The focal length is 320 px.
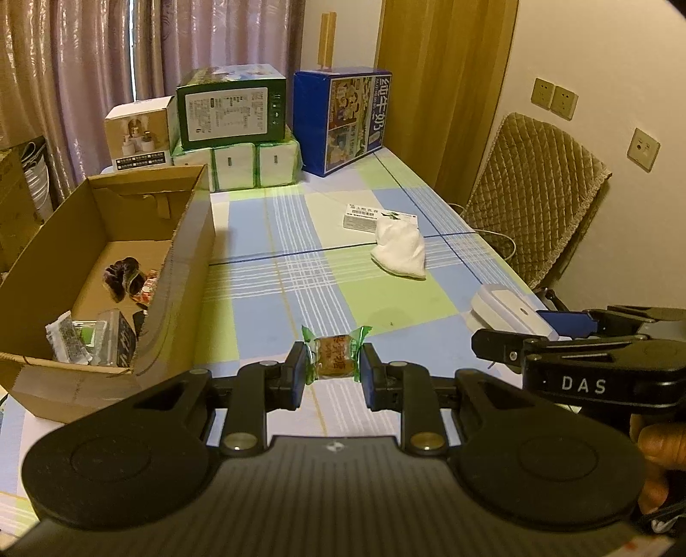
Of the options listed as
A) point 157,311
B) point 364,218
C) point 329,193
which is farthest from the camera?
point 329,193

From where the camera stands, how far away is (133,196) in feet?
1.366

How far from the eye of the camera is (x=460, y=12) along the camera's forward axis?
0.664m

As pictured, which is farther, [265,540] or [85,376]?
[85,376]

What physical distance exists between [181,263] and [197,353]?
4.30 inches

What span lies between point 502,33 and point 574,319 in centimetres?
107.3

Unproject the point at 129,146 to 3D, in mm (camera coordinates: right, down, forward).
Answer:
(-408, -247, 503)

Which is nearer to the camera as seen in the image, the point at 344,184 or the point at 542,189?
the point at 344,184

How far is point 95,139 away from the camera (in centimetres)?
120.0

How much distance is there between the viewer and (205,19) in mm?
1035

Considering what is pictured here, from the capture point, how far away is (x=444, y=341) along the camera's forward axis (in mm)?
385

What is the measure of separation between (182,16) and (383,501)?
1682mm

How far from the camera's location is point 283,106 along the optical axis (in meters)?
0.540

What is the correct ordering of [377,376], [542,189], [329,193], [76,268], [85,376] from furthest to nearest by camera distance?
[542,189] → [329,193] → [76,268] → [85,376] → [377,376]

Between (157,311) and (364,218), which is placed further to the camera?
(364,218)

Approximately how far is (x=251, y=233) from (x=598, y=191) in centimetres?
89.9

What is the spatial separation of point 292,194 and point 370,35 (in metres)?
0.553

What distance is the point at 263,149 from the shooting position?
0.579 m

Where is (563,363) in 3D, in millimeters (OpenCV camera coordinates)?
(95, 39, 104)

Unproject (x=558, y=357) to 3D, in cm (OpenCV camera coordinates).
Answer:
(9.9, 3.8, 11.2)

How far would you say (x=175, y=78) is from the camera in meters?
1.182

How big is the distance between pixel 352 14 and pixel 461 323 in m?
0.964

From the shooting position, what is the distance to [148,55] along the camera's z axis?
3.387ft
